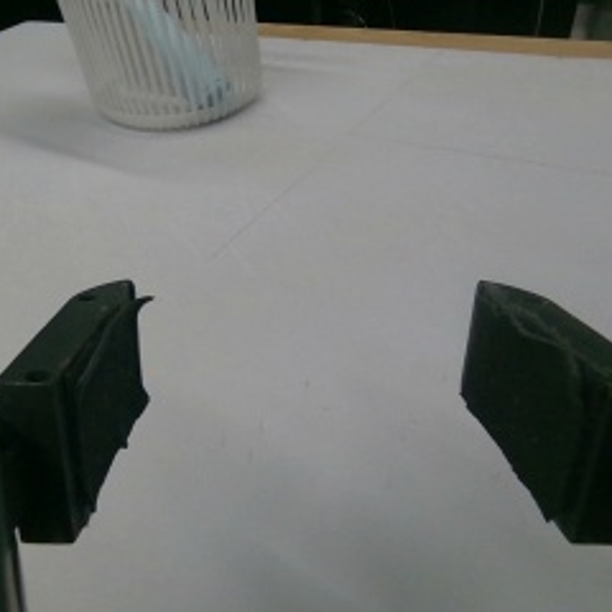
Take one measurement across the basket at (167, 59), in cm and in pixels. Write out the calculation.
Real size ≈ 11.7 cm
Opposite edges: (80, 65), (258, 65)
Apparent size = 258 − 80 = 178 px
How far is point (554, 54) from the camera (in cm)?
38.3
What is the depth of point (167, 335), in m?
0.215
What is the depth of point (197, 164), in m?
0.317
